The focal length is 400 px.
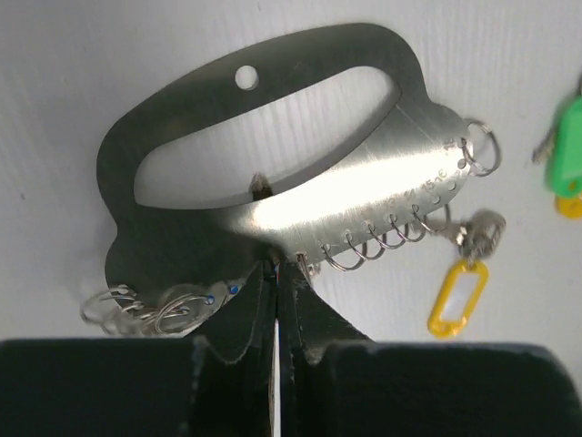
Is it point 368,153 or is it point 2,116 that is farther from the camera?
point 368,153

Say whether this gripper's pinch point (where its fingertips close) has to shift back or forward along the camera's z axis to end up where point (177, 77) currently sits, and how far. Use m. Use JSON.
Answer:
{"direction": "back", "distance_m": 0.018}

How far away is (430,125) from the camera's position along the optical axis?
158mm

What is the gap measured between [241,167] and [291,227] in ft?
0.10

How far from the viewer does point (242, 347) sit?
0.07m

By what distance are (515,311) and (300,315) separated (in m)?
0.19

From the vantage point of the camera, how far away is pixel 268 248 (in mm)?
158

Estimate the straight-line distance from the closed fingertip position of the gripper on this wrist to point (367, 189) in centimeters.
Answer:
4.8

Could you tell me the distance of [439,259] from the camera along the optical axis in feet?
0.64

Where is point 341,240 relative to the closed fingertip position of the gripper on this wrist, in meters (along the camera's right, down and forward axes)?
(0.024, -0.011, 0.015)

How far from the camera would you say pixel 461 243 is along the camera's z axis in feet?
0.63

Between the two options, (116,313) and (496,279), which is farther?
(496,279)

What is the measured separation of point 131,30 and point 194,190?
0.06 m

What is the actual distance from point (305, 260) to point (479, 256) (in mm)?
95

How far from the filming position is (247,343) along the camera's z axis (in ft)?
0.23

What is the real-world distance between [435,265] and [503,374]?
0.17 meters

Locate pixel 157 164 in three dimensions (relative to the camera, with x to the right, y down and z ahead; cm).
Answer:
(-4.7, -1.9, 14.0)

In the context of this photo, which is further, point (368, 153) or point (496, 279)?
point (496, 279)

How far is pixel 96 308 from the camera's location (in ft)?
0.51

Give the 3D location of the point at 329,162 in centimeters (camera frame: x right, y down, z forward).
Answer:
(1.5, -2.2, 15.7)

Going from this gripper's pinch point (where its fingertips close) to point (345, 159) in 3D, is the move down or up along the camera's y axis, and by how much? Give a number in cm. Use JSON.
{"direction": "up", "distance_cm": 4.2}

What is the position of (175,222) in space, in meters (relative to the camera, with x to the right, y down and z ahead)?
(-0.043, 0.002, 0.147)

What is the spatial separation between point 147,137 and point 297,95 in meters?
0.06

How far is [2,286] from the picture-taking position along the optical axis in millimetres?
143

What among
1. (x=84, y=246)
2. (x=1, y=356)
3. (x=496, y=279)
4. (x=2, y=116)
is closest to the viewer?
(x=1, y=356)

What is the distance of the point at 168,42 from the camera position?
126 mm

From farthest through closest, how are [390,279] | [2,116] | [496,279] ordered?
[496,279] → [390,279] → [2,116]
